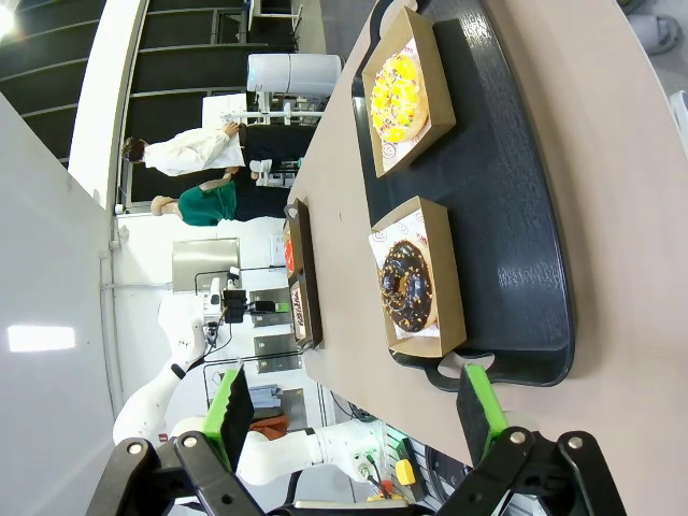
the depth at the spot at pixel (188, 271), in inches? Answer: Roughly 159.6 in.
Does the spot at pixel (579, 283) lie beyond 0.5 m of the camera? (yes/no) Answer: No.
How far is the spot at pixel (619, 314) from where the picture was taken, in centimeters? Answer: Roughly 18.8 cm.
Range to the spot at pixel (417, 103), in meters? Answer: Somewhere near 0.331 m.
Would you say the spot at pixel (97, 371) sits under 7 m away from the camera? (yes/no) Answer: Yes.
